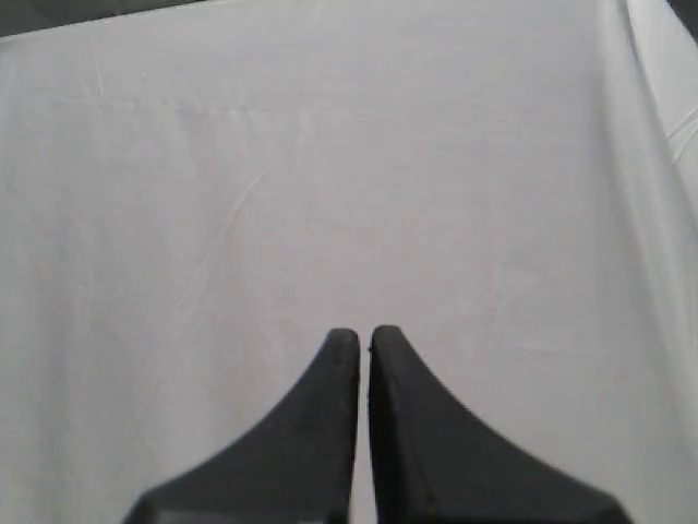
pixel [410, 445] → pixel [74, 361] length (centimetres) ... 85.8
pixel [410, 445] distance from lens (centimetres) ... 7.0
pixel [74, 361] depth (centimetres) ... 80.6
